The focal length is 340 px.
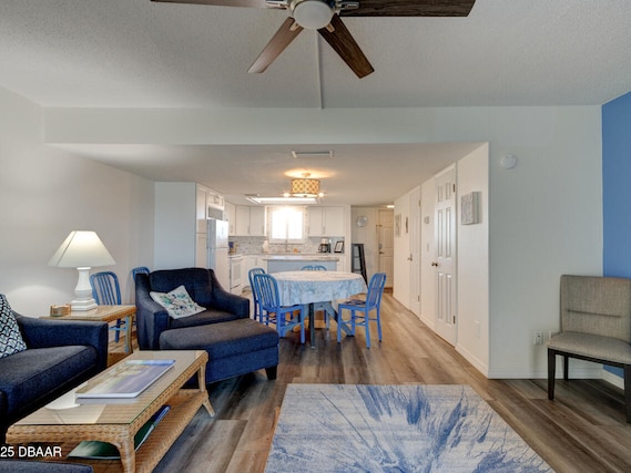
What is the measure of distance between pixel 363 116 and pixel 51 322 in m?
3.04

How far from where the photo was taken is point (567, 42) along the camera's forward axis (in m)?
2.06

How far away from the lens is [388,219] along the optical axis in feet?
28.8

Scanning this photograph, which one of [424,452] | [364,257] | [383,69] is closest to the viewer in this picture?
[424,452]

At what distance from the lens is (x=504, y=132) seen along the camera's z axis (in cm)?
310

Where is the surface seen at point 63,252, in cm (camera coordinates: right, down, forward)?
(-214, 13, 297)

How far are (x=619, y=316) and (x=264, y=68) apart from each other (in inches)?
127

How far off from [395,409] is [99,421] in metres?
1.86

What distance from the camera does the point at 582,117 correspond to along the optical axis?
9.95ft

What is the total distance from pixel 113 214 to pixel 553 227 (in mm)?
4916

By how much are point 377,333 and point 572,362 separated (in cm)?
210

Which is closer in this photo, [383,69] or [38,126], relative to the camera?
[383,69]

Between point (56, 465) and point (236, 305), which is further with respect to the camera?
point (236, 305)

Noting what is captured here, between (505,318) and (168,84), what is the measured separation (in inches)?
140

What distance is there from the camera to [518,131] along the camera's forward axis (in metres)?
3.09

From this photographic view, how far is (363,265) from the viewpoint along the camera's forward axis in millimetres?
8552

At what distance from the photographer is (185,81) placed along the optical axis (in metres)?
2.69

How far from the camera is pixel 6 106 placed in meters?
2.90

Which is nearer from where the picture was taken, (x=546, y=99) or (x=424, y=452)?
(x=424, y=452)

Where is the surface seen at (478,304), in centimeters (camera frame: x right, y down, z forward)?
(162, 67, 329)

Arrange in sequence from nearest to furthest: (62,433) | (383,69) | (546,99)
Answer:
1. (62,433)
2. (383,69)
3. (546,99)

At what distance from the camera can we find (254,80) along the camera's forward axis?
2.65 m

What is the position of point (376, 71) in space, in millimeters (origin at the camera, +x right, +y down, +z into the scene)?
(452, -1214, 2464)
